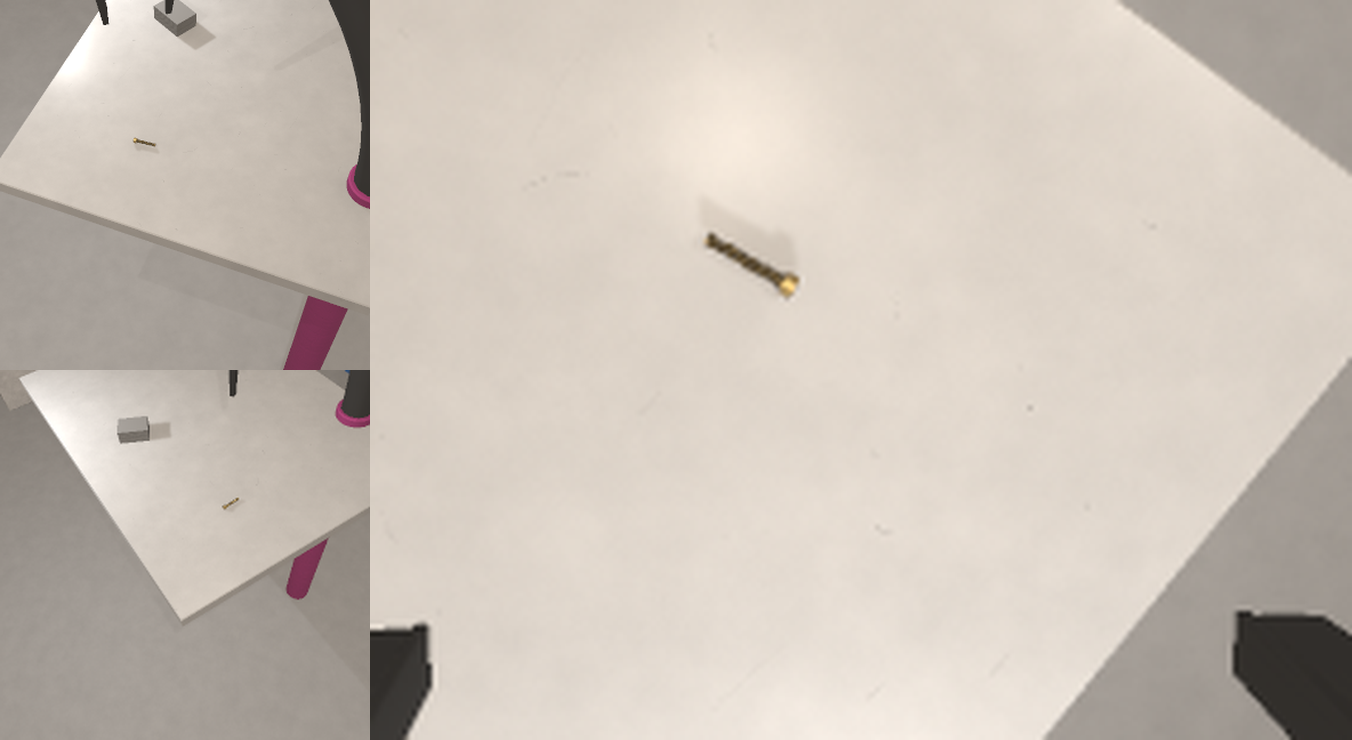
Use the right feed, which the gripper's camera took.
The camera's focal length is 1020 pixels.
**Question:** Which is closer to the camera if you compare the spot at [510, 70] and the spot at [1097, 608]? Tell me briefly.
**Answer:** The spot at [510, 70], I think.

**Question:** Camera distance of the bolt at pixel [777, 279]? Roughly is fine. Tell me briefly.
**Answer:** About 0.40 m.

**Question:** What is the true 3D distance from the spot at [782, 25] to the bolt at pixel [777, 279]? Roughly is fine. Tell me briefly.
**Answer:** Looks like 0.10 m.

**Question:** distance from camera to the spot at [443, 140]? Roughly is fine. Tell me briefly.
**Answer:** 0.37 m, roughly.

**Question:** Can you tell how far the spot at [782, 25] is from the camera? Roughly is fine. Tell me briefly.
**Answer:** The spot at [782, 25] sits about 0.38 m away.

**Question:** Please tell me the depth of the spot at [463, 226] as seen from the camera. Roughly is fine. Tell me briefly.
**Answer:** Somewhere near 0.38 m.

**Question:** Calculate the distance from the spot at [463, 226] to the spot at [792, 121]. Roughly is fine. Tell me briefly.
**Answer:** That's roughly 0.14 m.

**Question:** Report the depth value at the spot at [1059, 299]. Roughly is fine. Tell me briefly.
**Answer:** That's 0.42 m.

